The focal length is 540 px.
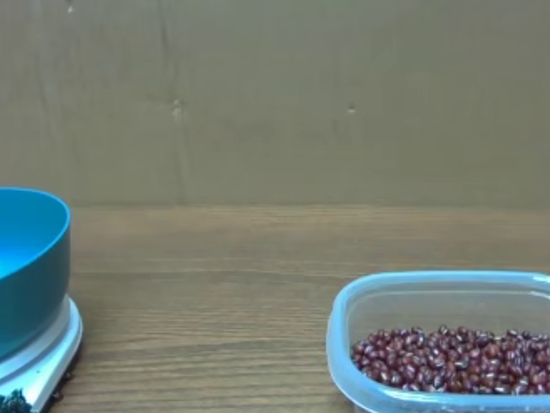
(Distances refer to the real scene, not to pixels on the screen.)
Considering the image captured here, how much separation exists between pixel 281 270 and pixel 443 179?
22.8 centimetres

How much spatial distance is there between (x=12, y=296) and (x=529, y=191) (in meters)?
0.524

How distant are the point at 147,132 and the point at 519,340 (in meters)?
0.448

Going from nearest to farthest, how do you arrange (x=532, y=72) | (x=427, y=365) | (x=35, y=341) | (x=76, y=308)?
(x=427, y=365)
(x=35, y=341)
(x=76, y=308)
(x=532, y=72)

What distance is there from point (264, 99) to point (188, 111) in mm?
87

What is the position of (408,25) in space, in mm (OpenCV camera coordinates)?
(134, -180, 541)

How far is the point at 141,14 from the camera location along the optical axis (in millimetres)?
567

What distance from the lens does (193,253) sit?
53.7 cm

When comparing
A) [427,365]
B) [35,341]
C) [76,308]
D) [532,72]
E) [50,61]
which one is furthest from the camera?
[50,61]

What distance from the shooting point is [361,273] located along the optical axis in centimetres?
48.7

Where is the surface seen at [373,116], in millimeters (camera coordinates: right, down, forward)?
(107, -97, 583)

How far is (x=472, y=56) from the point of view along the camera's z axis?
21.49 inches

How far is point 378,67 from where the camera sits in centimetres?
56.2

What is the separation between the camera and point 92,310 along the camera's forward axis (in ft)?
1.493

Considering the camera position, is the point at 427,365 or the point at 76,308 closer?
the point at 427,365

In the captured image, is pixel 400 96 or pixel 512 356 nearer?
pixel 512 356

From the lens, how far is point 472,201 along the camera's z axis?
0.610 m

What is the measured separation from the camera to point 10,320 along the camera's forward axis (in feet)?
1.050

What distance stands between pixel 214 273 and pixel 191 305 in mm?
52

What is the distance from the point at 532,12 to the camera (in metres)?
0.522

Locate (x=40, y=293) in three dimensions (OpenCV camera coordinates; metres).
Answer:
(-0.142, 0.053, 0.334)

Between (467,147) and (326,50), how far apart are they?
18.5 centimetres
